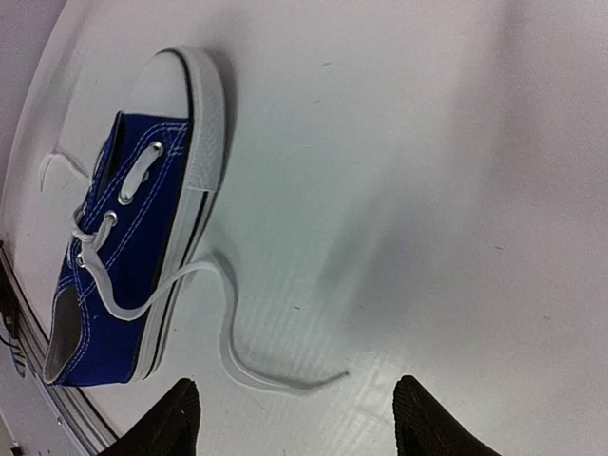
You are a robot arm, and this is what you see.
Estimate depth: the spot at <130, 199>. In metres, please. about 0.172 m
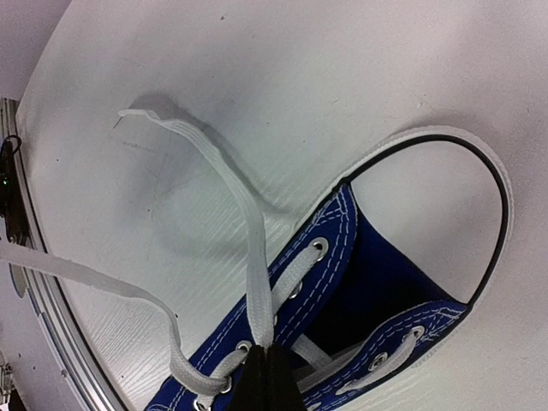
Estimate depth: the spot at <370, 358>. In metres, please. about 0.094 m
